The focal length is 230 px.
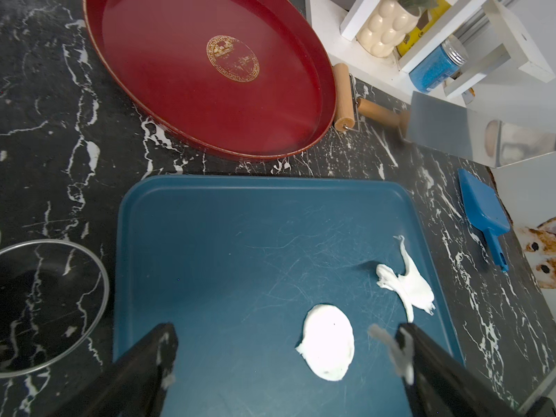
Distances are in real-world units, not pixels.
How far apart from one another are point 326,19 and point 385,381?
0.526 meters

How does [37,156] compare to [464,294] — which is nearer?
[37,156]

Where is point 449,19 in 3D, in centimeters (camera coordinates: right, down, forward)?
(30.1, -30.9, 38.9)

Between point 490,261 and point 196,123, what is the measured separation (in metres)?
0.544

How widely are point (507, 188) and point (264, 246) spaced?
0.651 meters

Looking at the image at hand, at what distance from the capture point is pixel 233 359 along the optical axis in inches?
7.85

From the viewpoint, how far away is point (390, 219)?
13.11 inches

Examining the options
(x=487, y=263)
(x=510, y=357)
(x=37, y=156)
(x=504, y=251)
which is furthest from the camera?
(x=504, y=251)

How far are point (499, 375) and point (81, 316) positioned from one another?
520 millimetres

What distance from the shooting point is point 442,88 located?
542 mm

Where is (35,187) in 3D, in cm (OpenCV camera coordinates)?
(-18.5, -1.5, 18.6)

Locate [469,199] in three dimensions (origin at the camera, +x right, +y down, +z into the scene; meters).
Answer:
(0.370, -0.015, 0.433)

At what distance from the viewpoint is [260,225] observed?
24.7cm

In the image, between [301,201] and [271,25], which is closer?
[301,201]

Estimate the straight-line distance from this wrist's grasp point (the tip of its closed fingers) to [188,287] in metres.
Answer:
0.135

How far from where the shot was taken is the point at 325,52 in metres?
0.355

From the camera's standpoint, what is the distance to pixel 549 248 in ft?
1.601

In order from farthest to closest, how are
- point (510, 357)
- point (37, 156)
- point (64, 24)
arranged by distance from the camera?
point (510, 357) > point (64, 24) > point (37, 156)

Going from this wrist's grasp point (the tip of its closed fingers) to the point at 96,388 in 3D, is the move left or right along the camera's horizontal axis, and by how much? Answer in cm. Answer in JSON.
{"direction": "left", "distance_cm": 5.2}

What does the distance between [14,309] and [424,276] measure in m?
0.416

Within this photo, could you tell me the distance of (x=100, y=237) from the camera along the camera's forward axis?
0.634 feet

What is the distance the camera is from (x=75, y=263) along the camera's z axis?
0.598 ft

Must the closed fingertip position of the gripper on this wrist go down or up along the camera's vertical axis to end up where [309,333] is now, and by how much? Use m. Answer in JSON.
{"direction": "down", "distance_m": 0.065}

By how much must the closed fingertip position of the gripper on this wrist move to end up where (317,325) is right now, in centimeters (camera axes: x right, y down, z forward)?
(3.5, 6.1, 13.7)

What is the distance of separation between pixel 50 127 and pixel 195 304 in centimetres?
18.4

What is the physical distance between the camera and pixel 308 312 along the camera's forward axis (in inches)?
9.35

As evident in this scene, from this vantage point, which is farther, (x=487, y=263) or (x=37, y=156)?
(x=487, y=263)
